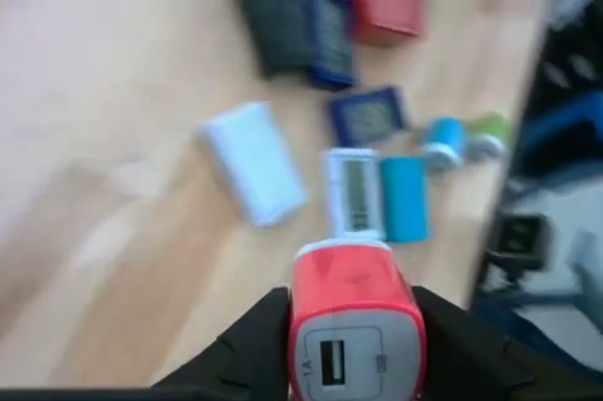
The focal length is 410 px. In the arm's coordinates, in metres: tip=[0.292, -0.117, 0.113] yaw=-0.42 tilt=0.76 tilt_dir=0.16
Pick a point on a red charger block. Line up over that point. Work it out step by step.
Red charger block: pixel (352, 331)
Where the gripper would land: (179, 275)
Error right in the picture: about -0.020 m (measured parallel to the ground, though from here the point appears right of the landing spot)
Error up in the picture: about -0.001 m
Picture right, in the arm's axes = (cos(yaw), sin(yaw)) = (cos(-0.42), sin(-0.42)) = (0.913, -0.408)
Picture up, in the arm's axes = (-sin(yaw), cos(yaw)) = (0.408, 0.913)
Move = error right * picture right + error up * picture up = -0.020 * (0.913, -0.408) + (-0.001) * (0.408, 0.913) = (-0.019, 0.007) m
Goal = tip + move = (0.292, -0.117) + (-0.019, 0.007) = (0.273, -0.110) m
Distance to move = sqrt((-0.019)^2 + 0.007^2) = 0.02025 m
Lined up already (within 0.02 m)? 0.02025 >= 0.02, so no
